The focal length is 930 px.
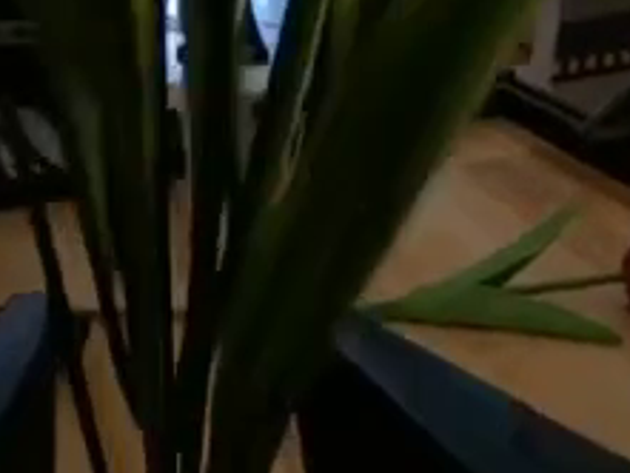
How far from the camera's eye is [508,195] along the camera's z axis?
55.1 cm

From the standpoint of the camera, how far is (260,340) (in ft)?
0.304

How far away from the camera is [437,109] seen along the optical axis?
0.085 metres

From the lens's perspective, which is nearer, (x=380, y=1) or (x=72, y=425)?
(x=380, y=1)

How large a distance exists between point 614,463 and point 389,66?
0.035 meters

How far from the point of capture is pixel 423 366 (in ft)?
0.300

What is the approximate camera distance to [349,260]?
9.1 cm

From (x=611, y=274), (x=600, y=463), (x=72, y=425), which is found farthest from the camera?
(x=611, y=274)

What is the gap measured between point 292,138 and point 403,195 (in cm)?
1.1

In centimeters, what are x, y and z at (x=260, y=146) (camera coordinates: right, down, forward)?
(-0.5, -0.8, 8.7)

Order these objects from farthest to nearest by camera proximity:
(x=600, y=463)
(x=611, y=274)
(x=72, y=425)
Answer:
1. (x=611, y=274)
2. (x=72, y=425)
3. (x=600, y=463)

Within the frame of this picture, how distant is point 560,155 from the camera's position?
1.953ft

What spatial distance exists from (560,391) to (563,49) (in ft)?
10.160

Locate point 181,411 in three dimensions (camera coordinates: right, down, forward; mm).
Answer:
(-14, 18, 96)

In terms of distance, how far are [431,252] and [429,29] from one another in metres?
0.415

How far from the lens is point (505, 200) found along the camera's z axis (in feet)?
1.784

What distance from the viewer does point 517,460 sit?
7.4cm

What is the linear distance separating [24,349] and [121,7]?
0.110 feet

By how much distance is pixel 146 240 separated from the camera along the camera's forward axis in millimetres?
91

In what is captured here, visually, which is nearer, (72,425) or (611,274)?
(72,425)

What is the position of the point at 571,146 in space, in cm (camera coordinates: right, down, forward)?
(14.5, -5.4, 59.2)
